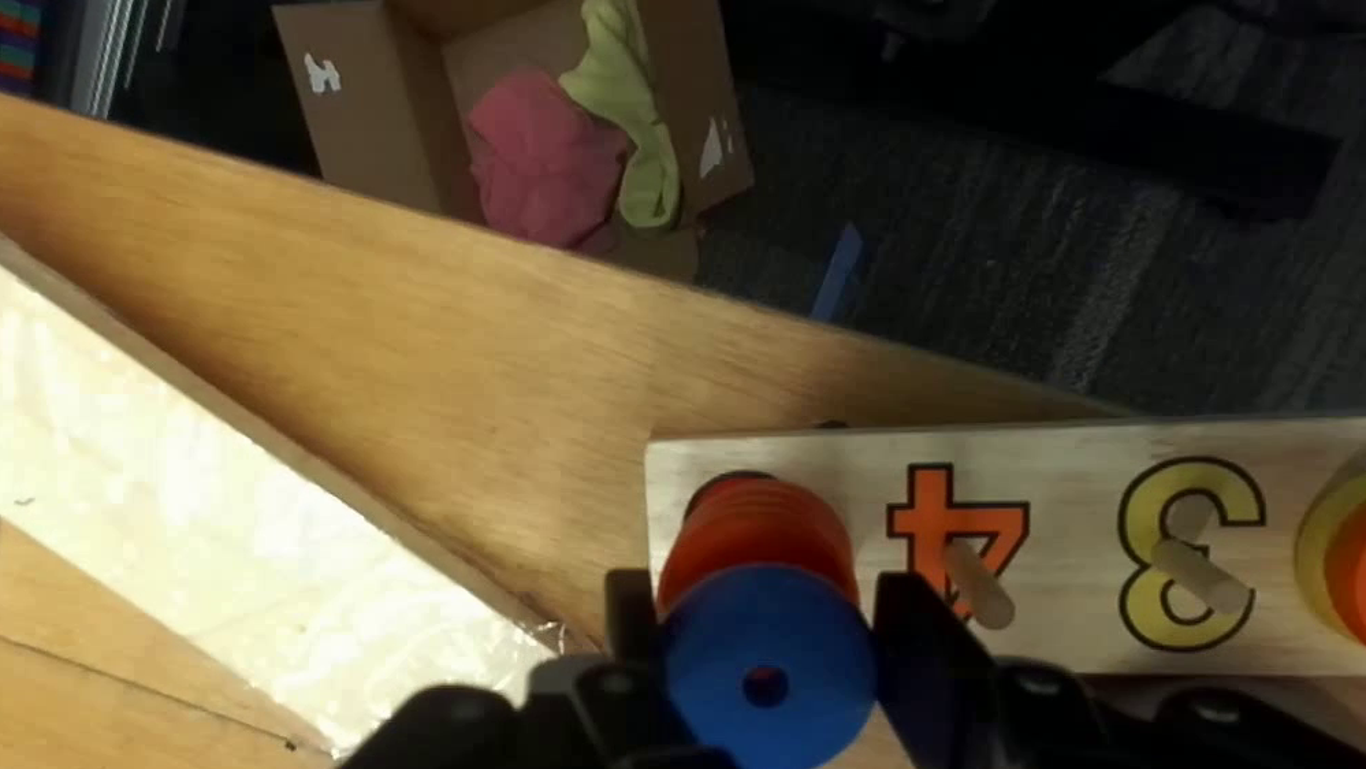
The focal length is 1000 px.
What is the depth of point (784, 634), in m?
0.158
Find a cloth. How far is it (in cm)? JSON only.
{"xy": [548, 155], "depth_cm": 101.9}
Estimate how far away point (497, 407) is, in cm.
23.8
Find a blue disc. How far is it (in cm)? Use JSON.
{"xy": [767, 645], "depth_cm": 15.9}
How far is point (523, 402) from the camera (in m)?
0.237
